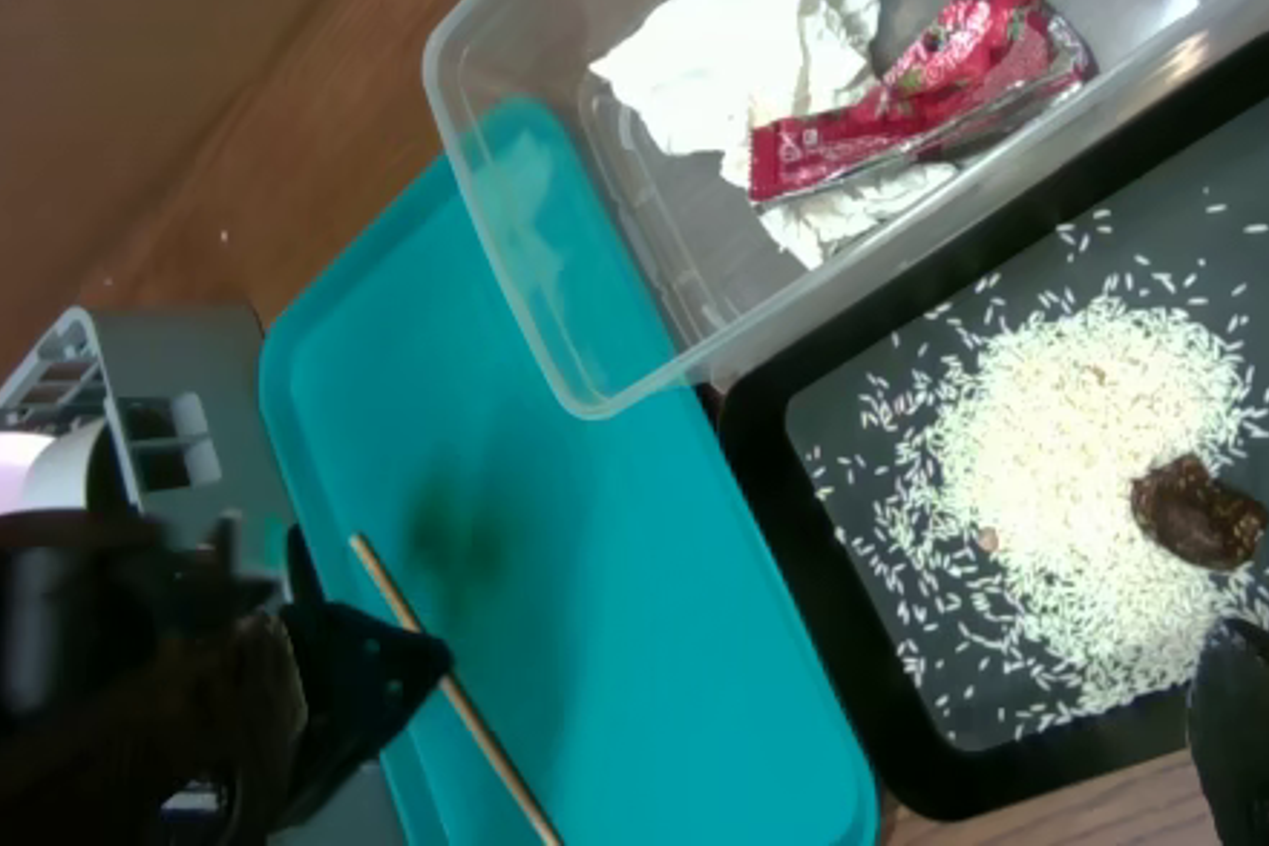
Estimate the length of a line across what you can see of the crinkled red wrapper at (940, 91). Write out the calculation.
Real size: about 12.1 cm
Opposite edges: (783, 199), (1054, 14)
Apparent size = sqrt((1054 - 783)^2 + (199 - 14)^2) = 328 px
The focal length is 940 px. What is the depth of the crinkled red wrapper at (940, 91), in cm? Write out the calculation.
Distance from the camera = focal length * real size / apparent size = 940 * 12.1 / 328 = 34.7 cm
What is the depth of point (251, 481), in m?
0.575
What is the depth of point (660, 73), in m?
0.426
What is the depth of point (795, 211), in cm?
38.4
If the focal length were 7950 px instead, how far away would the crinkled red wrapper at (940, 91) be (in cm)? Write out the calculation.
Distance from the camera = focal length * real size / apparent size = 7950 * 12.1 / 328 = 293.3 cm
